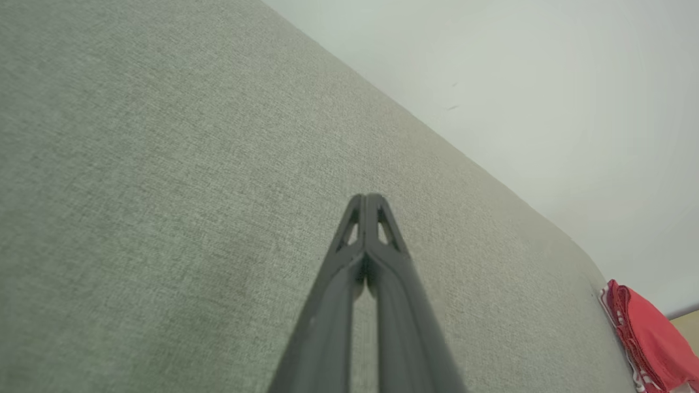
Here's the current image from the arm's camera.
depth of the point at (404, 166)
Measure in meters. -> It's roughly 0.287 m from the lens.
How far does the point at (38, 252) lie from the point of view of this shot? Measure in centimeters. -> Approximately 10.8 cm.
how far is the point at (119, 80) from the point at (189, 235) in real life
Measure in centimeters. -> That's roughly 9.2 cm.
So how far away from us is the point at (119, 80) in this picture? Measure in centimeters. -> The camera is 16.0 cm from the point at (119, 80).
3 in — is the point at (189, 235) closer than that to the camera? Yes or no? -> No
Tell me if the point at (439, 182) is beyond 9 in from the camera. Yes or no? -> Yes
